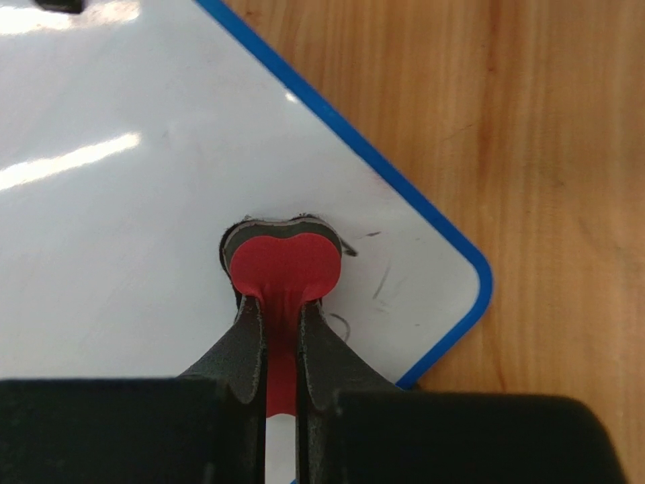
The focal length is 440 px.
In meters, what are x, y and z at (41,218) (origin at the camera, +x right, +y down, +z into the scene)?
(-0.092, -0.008, 0.135)

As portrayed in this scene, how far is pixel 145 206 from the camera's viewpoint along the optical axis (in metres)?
0.14

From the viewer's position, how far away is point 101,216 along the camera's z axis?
0.14 meters

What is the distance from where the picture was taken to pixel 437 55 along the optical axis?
0.23m

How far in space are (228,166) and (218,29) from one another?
41 millimetres

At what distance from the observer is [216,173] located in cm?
14.1

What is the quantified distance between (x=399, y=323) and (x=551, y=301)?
6.3 centimetres

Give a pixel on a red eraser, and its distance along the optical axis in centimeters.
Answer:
(284, 264), 12.6 centimeters

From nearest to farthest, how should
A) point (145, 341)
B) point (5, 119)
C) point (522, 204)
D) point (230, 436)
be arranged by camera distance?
point (230, 436) → point (5, 119) → point (145, 341) → point (522, 204)

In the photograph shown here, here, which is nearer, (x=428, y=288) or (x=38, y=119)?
(x=38, y=119)

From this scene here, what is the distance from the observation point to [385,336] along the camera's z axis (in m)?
0.17

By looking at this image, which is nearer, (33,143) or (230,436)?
(230,436)

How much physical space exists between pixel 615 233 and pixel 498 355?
0.212 feet

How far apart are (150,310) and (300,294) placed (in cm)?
6.0

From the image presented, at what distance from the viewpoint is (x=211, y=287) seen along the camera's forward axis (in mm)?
152

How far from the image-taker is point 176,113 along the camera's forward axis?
0.13 m

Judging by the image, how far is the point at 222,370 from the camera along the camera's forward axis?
0.09m

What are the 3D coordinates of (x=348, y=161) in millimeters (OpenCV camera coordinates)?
(8, -27, 146)
